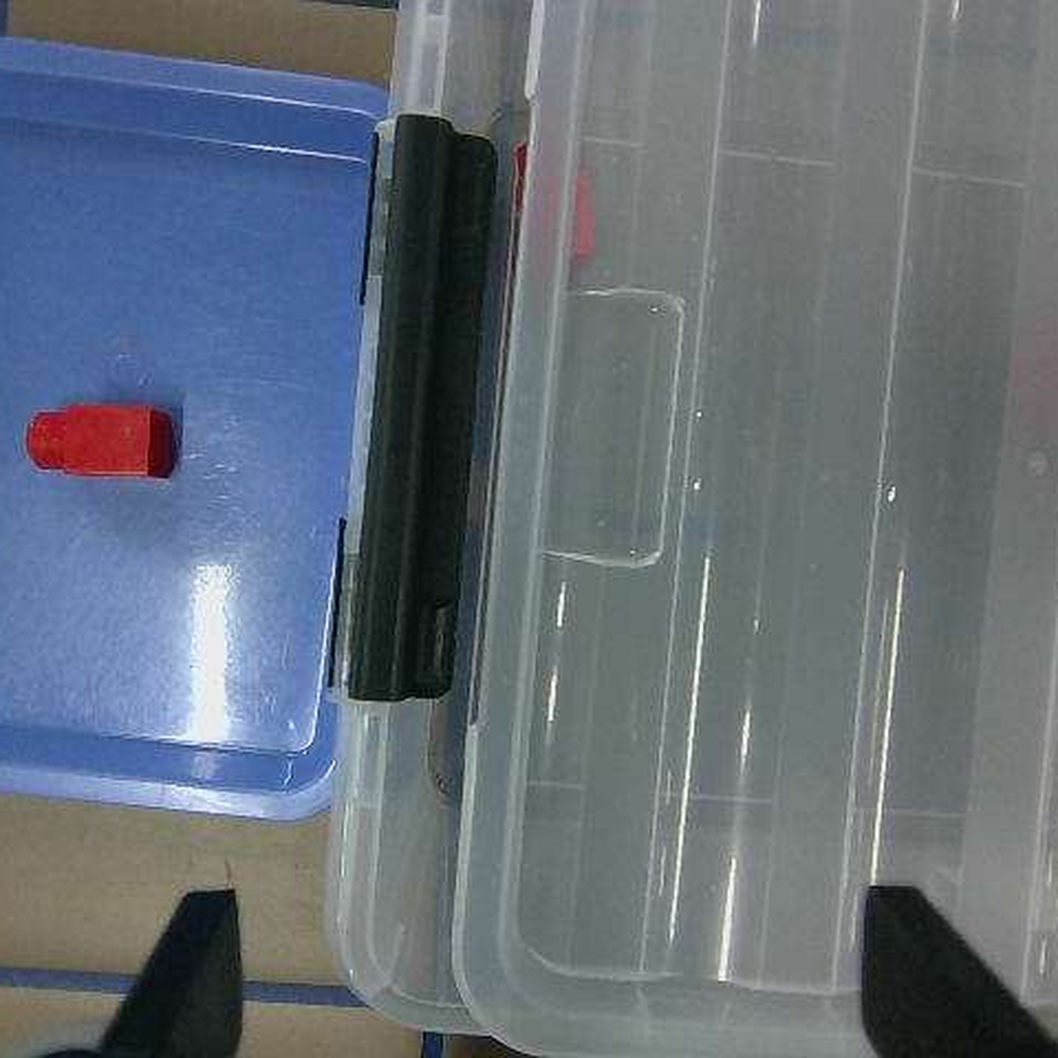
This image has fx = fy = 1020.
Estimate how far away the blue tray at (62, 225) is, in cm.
46.1
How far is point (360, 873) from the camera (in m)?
0.313
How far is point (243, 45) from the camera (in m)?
0.481
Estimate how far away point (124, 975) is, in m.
0.484
